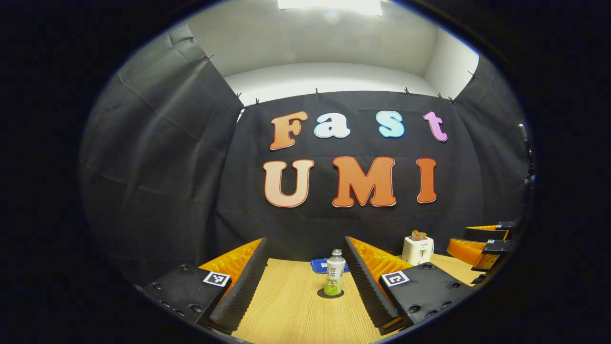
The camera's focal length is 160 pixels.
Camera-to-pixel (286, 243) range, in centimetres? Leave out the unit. 61.1
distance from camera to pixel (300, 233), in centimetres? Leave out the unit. 61.0
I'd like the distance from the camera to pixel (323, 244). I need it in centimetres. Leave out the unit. 58.2
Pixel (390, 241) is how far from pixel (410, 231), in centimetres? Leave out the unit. 10.5
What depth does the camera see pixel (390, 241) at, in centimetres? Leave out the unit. 51.3
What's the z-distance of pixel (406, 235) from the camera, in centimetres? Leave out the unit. 49.9
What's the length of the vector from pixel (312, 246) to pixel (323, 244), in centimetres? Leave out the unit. 4.9
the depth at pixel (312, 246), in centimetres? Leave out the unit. 58.9
